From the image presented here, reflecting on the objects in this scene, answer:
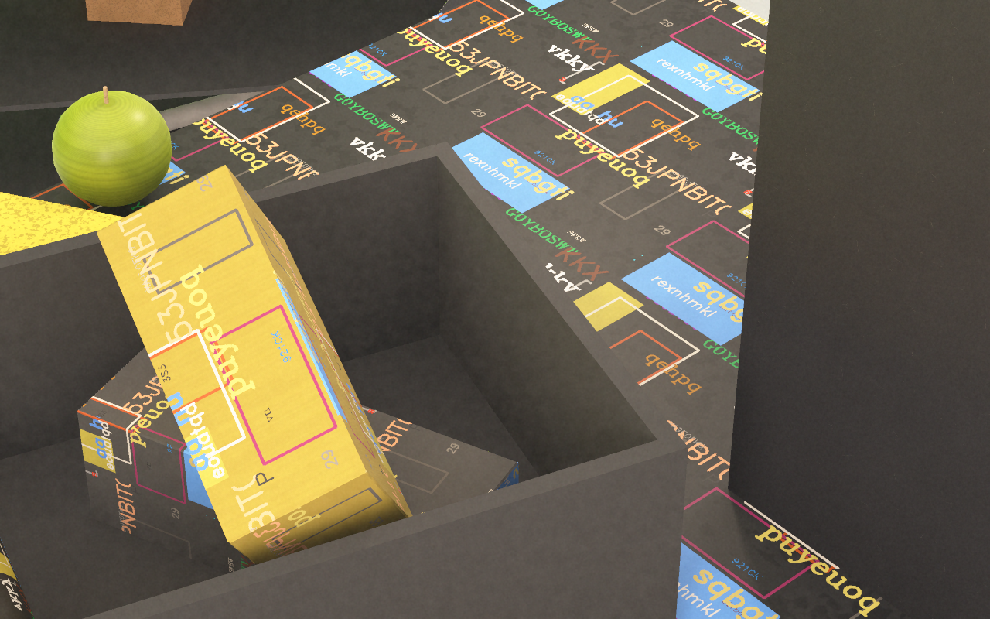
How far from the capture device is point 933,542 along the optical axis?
42.03 inches

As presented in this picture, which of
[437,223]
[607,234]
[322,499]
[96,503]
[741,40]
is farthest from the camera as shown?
[741,40]

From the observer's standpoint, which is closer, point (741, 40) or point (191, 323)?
point (191, 323)

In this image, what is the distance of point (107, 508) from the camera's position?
3.741 feet

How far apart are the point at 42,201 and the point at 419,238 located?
24.3 centimetres

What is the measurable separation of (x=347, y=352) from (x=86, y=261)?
0.550ft

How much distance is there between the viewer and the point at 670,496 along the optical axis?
3.387 feet

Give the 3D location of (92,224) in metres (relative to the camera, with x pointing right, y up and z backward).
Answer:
(-0.225, 0.048, -1.309)

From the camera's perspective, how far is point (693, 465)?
46.78 inches

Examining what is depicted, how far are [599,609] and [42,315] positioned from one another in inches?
12.30

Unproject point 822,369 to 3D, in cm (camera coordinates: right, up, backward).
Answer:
(15.1, -2.8, -107.7)

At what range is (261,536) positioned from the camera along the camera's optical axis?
0.976 meters

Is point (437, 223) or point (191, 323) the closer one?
point (191, 323)

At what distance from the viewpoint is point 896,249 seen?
1004mm

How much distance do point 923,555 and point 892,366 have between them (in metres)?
0.098

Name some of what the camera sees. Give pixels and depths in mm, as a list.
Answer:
- box [250, 371]: 993 mm

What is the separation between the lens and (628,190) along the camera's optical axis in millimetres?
1377

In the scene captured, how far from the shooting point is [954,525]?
1051mm
